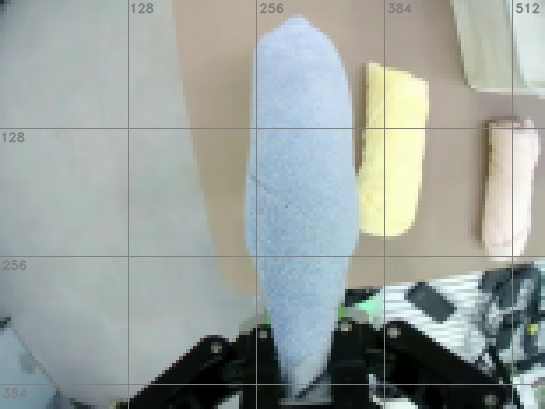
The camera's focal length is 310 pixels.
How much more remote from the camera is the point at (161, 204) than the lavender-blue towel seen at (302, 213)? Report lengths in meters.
1.33 meters
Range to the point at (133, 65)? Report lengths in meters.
1.23 meters
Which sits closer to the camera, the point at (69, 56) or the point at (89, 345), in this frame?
The point at (69, 56)
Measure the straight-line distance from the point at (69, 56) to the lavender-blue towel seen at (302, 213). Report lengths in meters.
1.75 meters
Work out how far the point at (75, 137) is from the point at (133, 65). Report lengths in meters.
0.52 meters
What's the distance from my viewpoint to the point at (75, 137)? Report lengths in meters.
1.40 meters
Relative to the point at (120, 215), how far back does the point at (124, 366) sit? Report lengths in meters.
0.53 meters
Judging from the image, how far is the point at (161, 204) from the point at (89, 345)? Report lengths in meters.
1.57 meters
